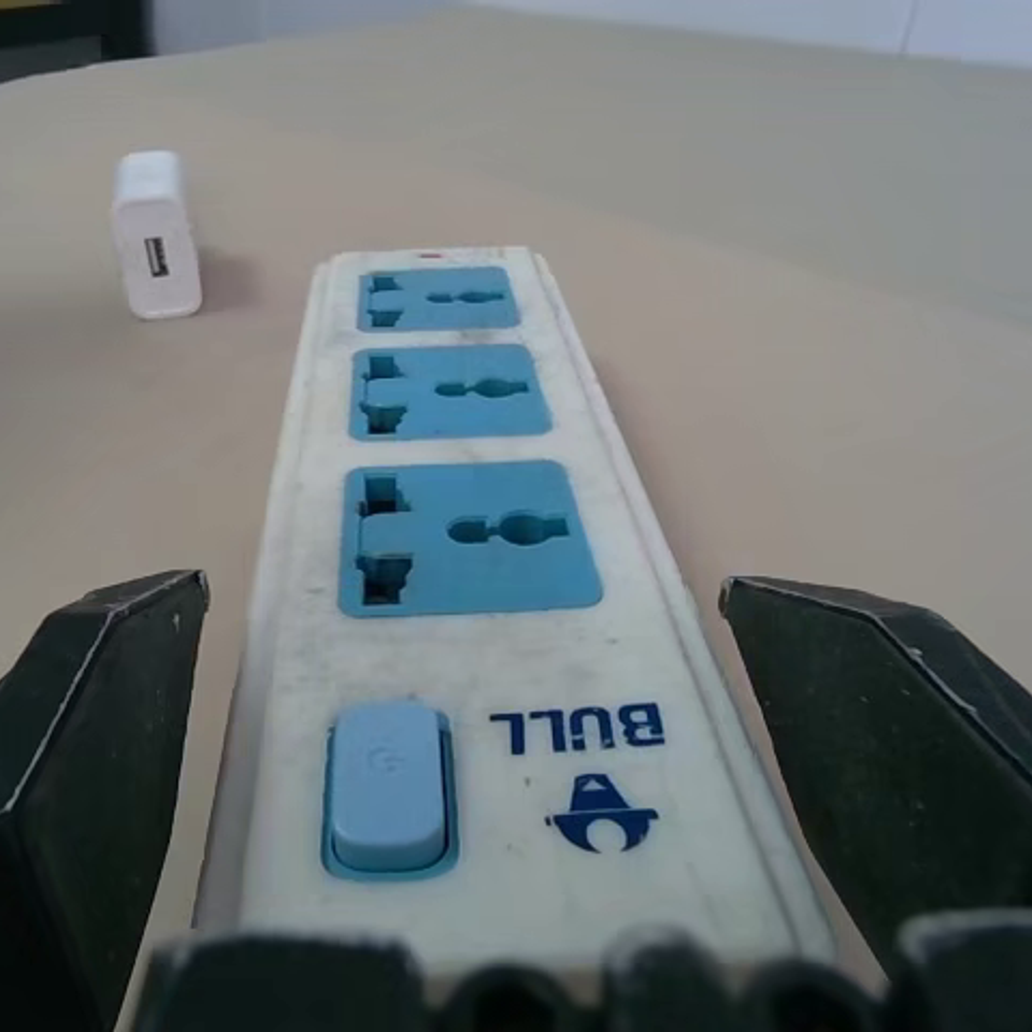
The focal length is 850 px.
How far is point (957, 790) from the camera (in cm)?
6.6
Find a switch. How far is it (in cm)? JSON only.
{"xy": [383, 792], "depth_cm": 7.9}
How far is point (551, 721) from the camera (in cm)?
8.9
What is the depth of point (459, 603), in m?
0.104
